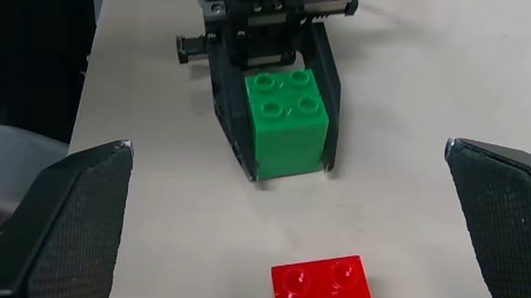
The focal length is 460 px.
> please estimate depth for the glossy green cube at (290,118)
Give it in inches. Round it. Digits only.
7
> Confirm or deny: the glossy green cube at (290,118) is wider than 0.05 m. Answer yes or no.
no
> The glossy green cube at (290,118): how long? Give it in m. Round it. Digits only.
0.05
